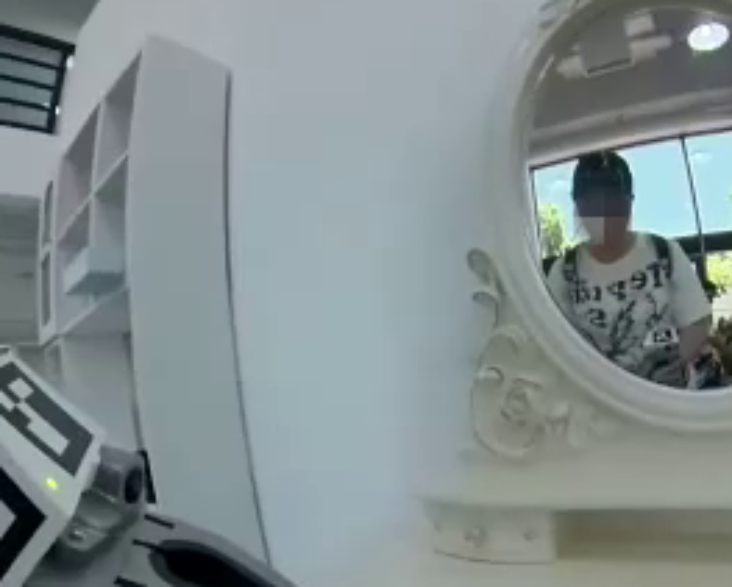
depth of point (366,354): 736 millimeters
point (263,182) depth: 951 millimeters
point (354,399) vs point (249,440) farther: point (249,440)
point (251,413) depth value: 919 millimeters
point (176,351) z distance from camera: 876 millimeters
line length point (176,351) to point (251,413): 207 millimeters
